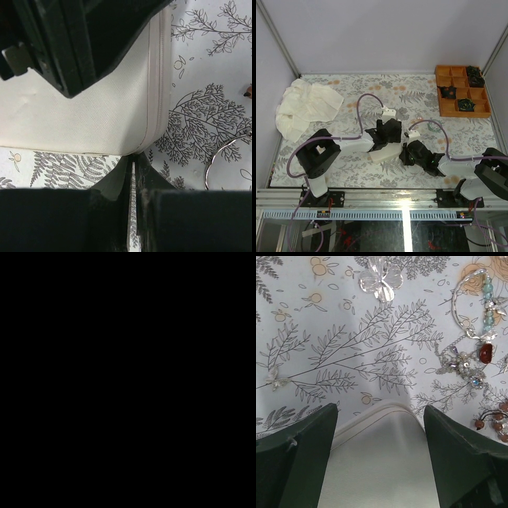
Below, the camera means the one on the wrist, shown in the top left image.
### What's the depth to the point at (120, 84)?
4.4 in

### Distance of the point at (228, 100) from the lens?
5.1 in

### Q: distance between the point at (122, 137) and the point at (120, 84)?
1.2 in

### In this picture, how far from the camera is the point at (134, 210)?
3.3 in

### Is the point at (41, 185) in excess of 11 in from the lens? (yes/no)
no

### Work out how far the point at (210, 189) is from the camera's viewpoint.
5.3 in

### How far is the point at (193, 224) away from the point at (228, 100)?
4.7 in

